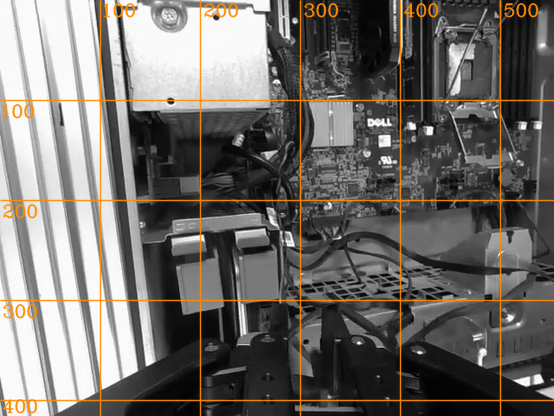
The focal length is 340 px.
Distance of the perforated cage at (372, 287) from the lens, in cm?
31.9

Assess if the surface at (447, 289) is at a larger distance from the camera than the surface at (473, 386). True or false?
true

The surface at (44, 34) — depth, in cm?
27.5

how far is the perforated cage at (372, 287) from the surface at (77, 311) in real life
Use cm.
26.9

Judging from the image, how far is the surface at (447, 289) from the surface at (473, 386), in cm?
23.8

